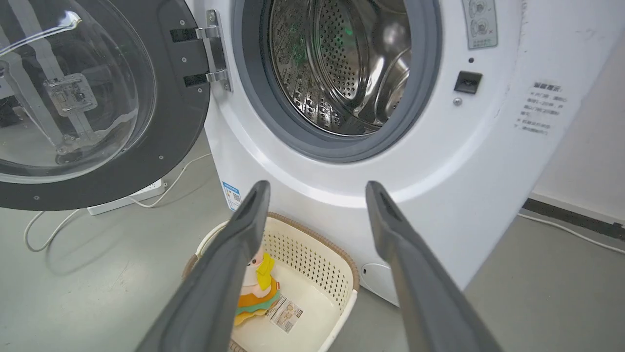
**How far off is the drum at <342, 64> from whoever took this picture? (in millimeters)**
about 703 millimeters

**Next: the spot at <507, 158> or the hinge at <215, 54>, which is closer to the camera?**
the spot at <507, 158>

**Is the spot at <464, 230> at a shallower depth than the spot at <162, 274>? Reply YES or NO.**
YES

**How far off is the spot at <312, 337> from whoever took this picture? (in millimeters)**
about 475 millimeters

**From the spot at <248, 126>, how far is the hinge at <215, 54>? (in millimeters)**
about 145 millimeters

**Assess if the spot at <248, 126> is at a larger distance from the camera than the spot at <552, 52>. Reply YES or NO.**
YES

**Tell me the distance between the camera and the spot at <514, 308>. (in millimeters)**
about 509 millimeters

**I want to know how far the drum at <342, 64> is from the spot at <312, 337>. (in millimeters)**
about 697 millimeters

